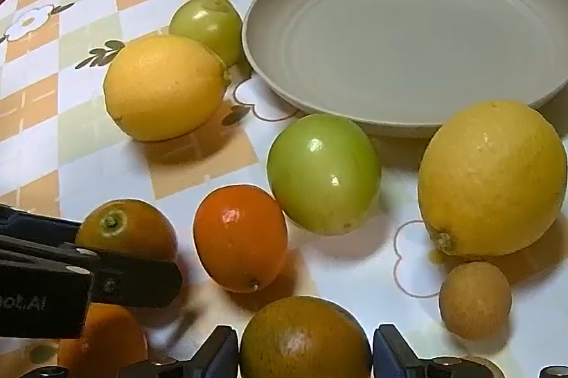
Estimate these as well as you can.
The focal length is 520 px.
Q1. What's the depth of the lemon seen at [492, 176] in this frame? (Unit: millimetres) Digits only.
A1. 169

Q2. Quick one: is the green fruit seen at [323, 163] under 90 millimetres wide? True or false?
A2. true

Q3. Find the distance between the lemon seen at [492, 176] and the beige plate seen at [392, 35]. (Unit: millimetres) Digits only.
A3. 158

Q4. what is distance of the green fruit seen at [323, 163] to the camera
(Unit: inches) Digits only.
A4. 7.9

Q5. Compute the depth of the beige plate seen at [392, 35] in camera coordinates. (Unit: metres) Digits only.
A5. 0.294

